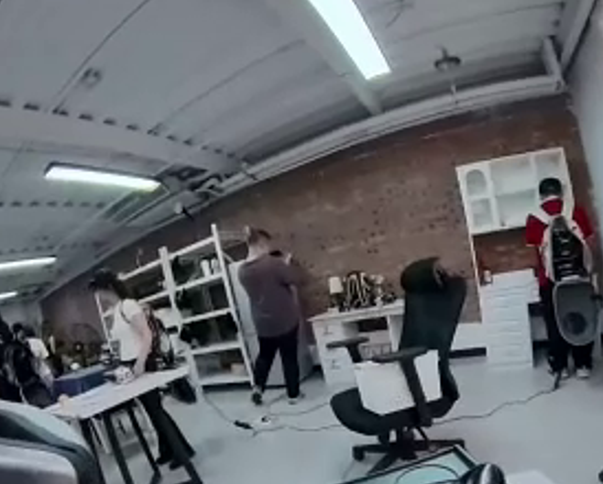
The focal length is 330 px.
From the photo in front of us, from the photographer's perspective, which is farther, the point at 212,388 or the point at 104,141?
the point at 212,388

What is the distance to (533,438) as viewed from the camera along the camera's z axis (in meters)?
1.27

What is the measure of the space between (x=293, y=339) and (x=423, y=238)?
1.63m

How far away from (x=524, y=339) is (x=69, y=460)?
2.94 m

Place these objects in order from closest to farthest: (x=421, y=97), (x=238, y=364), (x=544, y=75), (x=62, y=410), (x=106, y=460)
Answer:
(x=62, y=410) < (x=106, y=460) < (x=544, y=75) < (x=421, y=97) < (x=238, y=364)

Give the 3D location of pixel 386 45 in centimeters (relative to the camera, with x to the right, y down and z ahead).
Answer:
(61.5, -159.6, 258.2)

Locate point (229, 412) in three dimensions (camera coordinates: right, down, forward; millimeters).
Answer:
(-744, 1610, 2943)

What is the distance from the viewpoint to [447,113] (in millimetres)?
3100

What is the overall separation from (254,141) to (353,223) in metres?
1.48

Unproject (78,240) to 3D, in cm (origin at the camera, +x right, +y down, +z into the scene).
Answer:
(-353.8, -18.6, 503.6)

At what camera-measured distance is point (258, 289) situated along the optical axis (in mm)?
3043

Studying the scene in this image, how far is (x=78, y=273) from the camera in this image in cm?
563.9

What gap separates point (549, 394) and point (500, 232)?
163.0 centimetres

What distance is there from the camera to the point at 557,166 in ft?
8.33

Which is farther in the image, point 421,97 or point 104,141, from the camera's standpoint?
point 421,97

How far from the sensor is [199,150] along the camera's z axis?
3.76 metres

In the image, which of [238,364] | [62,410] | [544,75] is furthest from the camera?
[238,364]

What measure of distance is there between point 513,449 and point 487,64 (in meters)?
3.24

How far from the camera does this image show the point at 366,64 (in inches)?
90.45

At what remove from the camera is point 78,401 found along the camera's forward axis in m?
1.53

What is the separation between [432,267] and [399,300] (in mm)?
1813

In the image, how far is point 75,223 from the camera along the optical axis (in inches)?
180.29

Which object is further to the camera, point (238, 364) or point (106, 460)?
point (238, 364)
